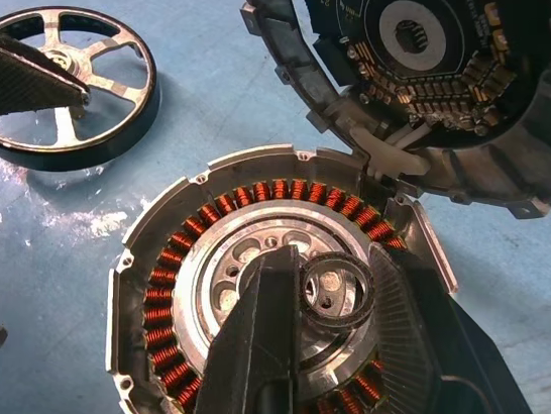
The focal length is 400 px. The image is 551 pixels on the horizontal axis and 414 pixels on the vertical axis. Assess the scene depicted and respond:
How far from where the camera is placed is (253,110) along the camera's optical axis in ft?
0.642

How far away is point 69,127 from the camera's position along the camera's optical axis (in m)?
0.178

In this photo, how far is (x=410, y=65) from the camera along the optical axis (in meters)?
0.090

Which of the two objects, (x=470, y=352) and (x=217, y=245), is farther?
(x=217, y=245)

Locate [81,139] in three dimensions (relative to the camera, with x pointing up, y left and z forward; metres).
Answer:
(0.031, 0.090, 0.187)

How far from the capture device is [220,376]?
0.063 meters

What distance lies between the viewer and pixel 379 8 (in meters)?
0.084

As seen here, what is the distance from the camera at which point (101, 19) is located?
20.3 centimetres

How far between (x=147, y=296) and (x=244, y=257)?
0.101 ft

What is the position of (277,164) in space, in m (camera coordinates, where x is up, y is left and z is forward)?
(0.015, -0.001, 0.138)

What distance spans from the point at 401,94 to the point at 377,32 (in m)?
0.017

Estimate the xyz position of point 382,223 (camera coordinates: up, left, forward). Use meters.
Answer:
(-0.005, -0.033, 0.122)

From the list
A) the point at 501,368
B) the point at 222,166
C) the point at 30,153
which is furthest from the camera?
the point at 30,153

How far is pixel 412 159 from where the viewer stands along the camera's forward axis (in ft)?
0.343

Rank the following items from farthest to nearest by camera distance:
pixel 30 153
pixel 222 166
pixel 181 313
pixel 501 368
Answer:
1. pixel 30 153
2. pixel 222 166
3. pixel 181 313
4. pixel 501 368

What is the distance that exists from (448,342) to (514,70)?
0.165ft

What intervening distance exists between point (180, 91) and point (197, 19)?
0.060 metres

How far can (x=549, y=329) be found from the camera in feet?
0.410

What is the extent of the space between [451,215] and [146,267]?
0.111 m

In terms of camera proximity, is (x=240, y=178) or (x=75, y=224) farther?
(x=75, y=224)

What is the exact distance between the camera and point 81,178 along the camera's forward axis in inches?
7.25
